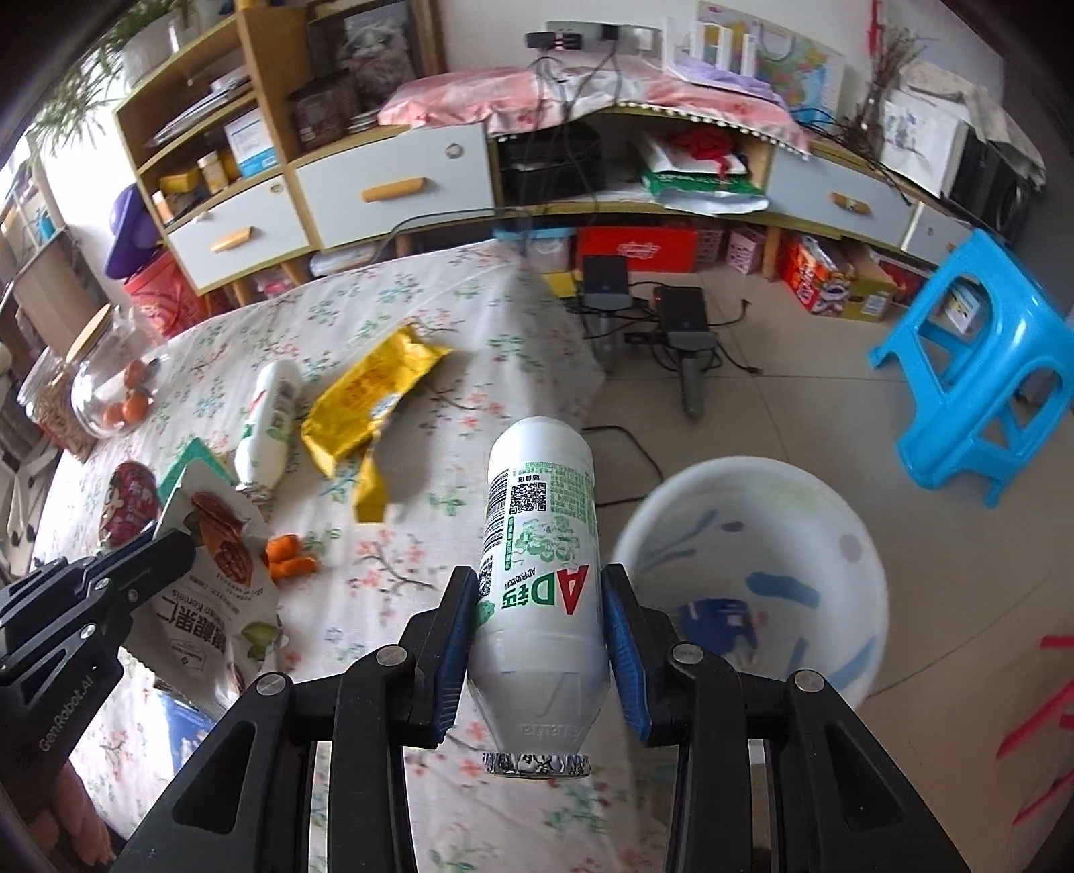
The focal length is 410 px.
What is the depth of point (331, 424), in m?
0.26
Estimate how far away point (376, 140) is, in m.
0.51
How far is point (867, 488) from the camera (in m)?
0.56
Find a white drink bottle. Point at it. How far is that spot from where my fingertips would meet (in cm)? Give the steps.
Where the fingertips would meet: pixel (543, 587), depth: about 12.9 cm
White drink bottle: pixel (538, 656), depth: about 8.7 cm
Ahead = object depth - fingertip depth = 8.7 - 12.9 = -4.2 cm
Right of the fingertips: about -0.1 cm
Down from the fingertips: about 0.5 cm
Distance = sqrt(ahead^2 + right^2 + down^2) = sqrt((-4.2)^2 + (-0.1)^2 + 0.5^2) = 4.2 cm
